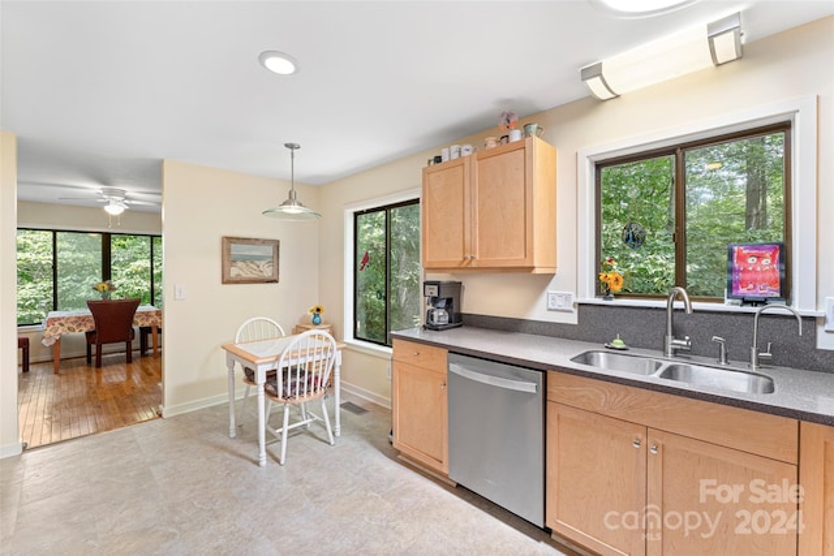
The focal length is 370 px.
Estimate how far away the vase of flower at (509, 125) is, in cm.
231.1
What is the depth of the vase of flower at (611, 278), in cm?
213.3
